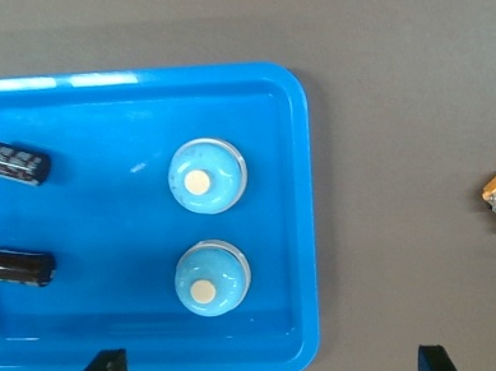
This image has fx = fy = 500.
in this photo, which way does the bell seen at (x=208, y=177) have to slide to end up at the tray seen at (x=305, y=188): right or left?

Right

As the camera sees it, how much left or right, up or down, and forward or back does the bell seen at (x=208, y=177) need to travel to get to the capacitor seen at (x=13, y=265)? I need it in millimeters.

Left by 178 mm, down by 76 mm, forward by 40 mm

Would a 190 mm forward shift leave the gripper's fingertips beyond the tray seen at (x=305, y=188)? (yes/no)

No

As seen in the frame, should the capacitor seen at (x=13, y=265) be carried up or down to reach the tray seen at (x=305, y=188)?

Up

